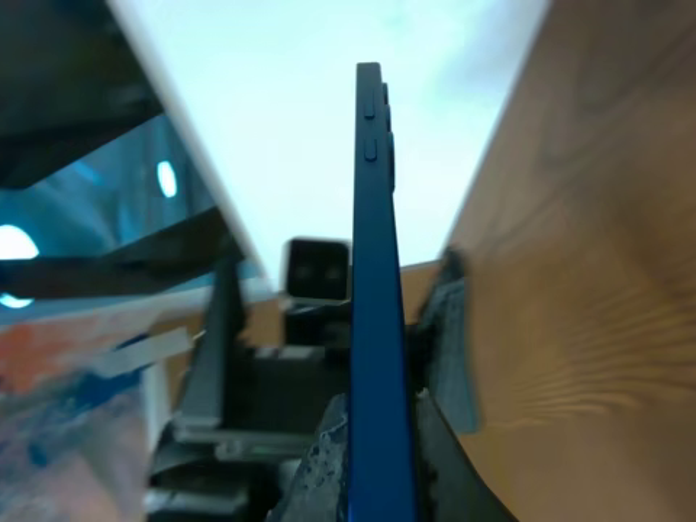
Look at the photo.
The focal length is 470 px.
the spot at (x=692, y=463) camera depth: 34.7 cm
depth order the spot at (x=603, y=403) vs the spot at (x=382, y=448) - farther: the spot at (x=603, y=403)
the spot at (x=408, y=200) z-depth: 71.4 cm
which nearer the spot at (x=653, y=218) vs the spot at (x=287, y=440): the spot at (x=287, y=440)
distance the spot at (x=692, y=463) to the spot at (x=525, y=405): 31.3 cm
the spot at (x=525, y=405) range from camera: 65.6 cm
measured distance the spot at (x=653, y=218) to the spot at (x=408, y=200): 40.2 cm
